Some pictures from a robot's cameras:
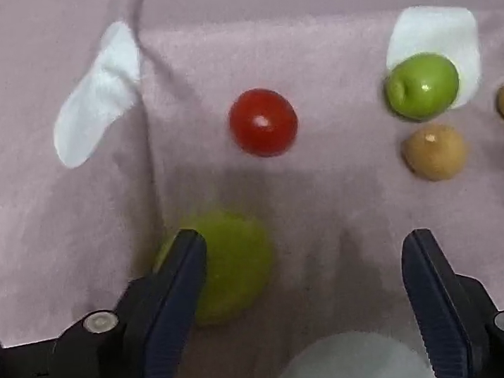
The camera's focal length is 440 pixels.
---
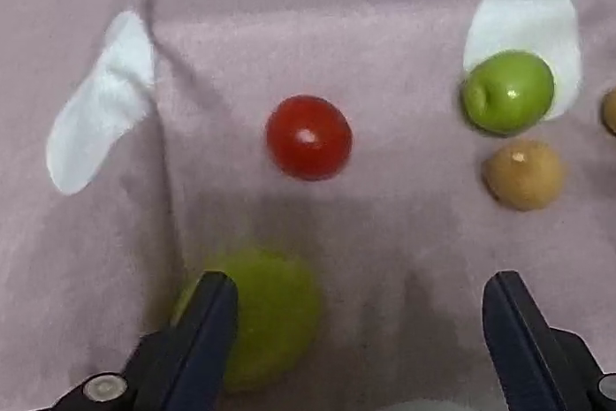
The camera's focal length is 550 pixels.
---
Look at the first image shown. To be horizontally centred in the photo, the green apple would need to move left.
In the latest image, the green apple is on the right.
